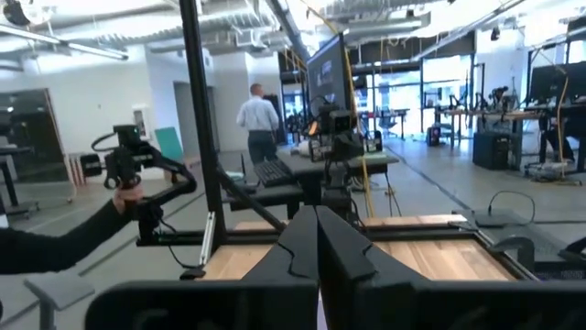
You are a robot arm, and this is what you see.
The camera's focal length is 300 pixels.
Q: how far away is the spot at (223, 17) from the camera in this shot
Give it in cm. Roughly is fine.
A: 409
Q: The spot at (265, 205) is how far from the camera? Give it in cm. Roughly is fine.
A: 115
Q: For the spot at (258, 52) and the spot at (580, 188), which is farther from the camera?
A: spot at (258, 52)
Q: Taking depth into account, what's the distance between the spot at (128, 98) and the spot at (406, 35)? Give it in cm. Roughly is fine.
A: 471
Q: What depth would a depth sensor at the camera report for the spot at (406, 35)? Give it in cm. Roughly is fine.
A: 507
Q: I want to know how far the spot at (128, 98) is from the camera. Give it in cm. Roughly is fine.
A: 468
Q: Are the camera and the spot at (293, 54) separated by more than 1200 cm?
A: No
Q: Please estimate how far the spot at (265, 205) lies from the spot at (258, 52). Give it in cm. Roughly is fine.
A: 477
